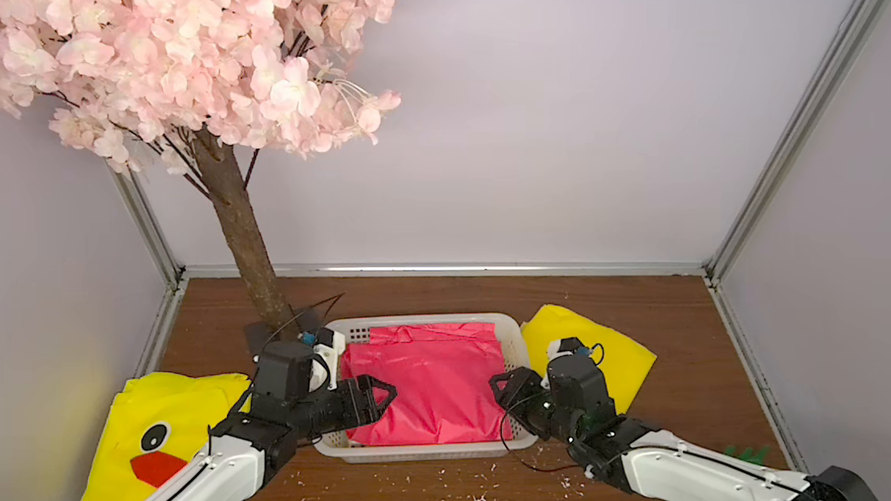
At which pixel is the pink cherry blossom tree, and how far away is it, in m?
(225, 24), 0.512 m
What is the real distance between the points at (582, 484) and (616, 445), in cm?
30.6
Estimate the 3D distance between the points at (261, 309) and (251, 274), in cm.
9.0
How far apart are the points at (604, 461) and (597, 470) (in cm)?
1.2
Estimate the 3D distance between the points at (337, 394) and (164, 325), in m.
0.603
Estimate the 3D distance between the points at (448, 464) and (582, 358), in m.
0.337
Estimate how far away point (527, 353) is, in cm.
95.8
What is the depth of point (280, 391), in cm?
67.3
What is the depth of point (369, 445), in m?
0.881
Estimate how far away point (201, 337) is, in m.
1.143
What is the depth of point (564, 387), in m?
0.696
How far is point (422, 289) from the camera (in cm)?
121.9
